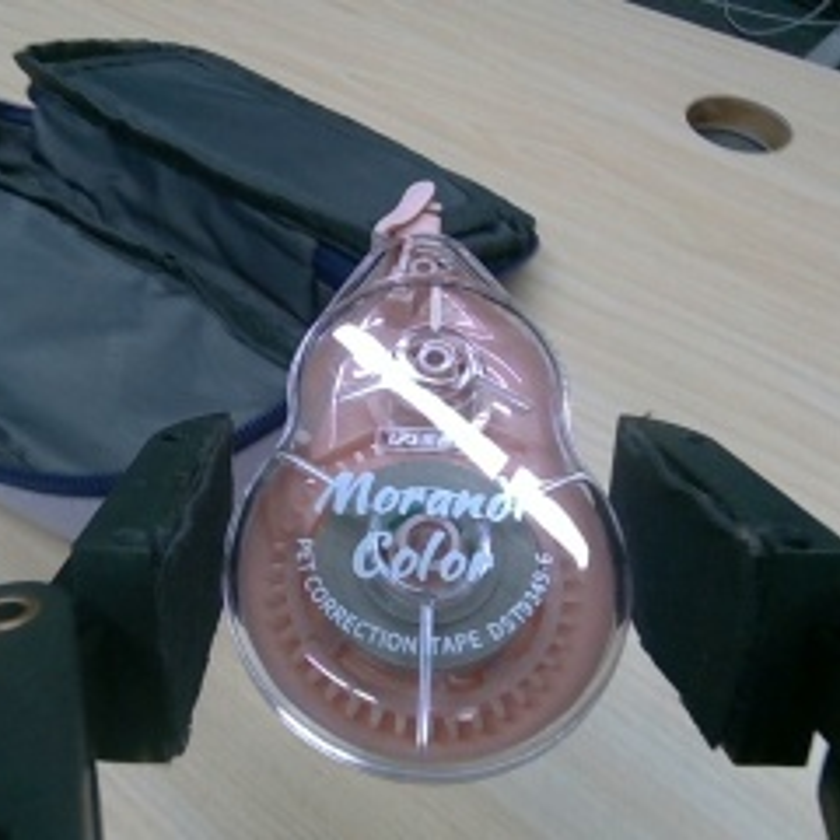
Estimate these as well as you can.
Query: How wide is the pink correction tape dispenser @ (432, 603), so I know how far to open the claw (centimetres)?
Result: 4.2cm.
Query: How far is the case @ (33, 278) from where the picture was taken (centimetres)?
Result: 28.0cm.
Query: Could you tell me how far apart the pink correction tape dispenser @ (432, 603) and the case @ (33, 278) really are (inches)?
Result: 9.8in.
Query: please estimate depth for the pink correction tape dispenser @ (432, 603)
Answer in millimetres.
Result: 79mm.
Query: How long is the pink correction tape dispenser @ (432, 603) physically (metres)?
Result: 0.059m.
